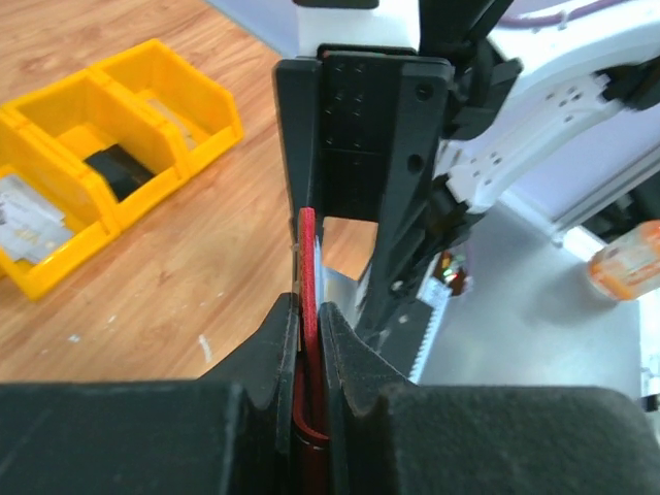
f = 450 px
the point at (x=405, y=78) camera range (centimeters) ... 20.1
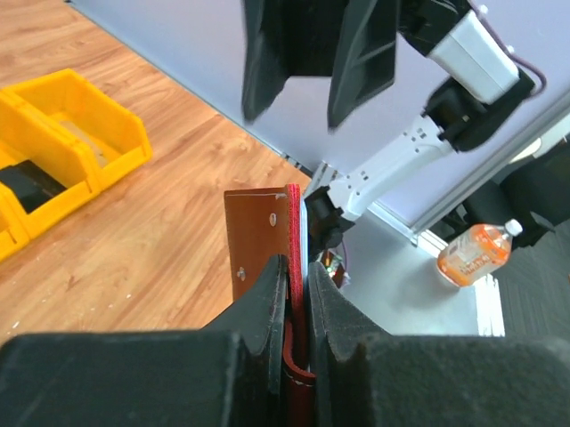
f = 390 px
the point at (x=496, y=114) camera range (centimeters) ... 49.1
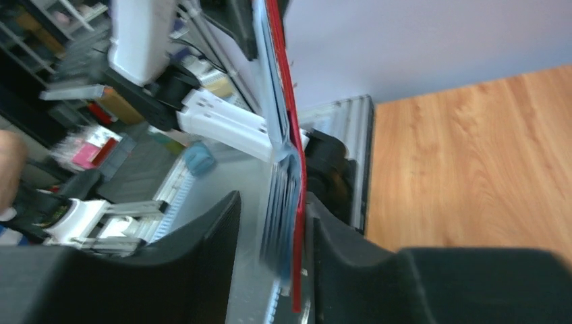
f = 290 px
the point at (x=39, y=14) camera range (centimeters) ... 332.4
